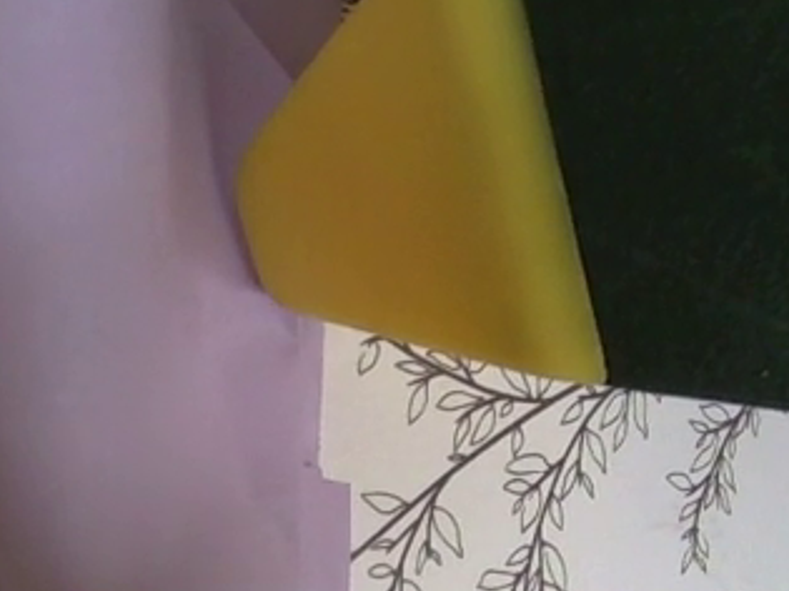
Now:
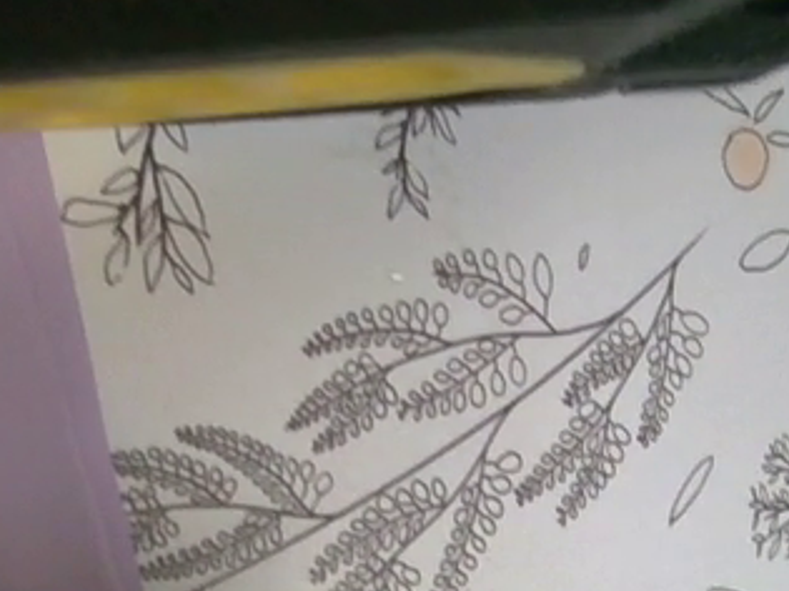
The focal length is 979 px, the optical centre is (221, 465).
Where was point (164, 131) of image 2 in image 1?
[549, 515]
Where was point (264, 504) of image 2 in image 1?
out of view
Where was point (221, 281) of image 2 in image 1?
out of view
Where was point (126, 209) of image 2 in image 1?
[519, 576]
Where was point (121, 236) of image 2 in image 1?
out of view
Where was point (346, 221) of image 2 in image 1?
[655, 578]
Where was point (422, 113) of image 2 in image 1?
[711, 491]
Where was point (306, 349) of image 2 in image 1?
out of view
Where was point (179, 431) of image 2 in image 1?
out of view
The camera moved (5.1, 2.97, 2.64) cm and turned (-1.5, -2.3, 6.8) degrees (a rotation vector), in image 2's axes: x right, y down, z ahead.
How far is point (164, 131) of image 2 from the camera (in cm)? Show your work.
Match in image 1: (549, 515)
Lens distortion: small
Corrected for the turn = (549, 515) rotated by (1.5, 2.3, -6.8) degrees = (595, 448)
Shift in x = 595 - 164 = 431 px
Pixels from centre = 595 - 221 = 374 px
Depth = (focal length * move right - pixels from centre * move ahead) / shift = (979 * 5.1 - 374 * 2.64) / 431 = (4992.9 - 987.36) / 431 = 4005.54 / 431 = 9.3 cm
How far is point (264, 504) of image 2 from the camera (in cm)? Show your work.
Match in image 1: out of view, so can't triangulate
Depth by eye: about 9.8 cm
